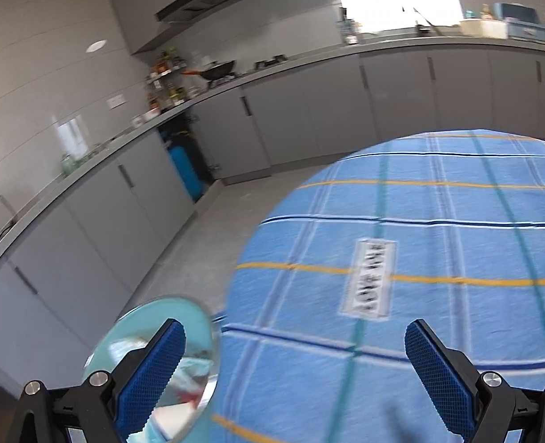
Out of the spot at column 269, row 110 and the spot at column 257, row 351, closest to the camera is the spot at column 257, row 351.
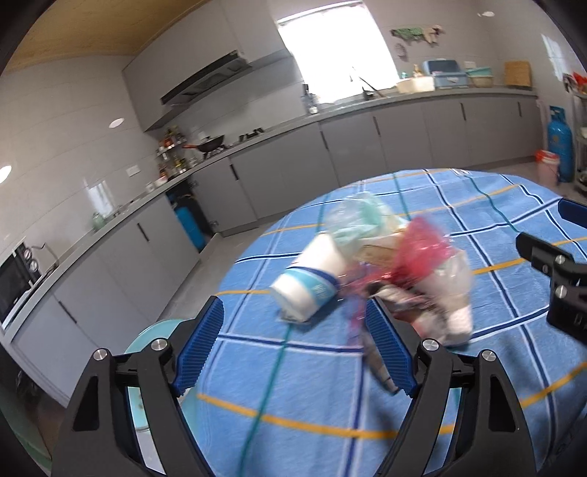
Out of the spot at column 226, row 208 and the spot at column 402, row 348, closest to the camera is the spot at column 402, row 348.
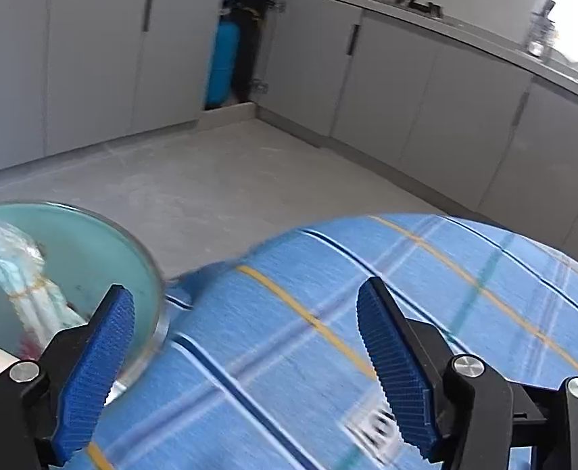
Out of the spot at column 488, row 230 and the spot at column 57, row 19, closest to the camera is the spot at column 488, row 230.
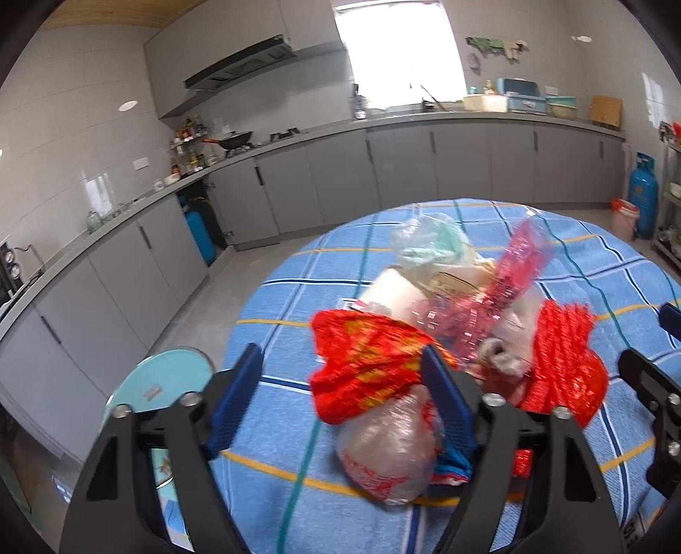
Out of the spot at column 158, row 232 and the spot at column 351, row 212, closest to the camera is the spot at column 158, row 232.
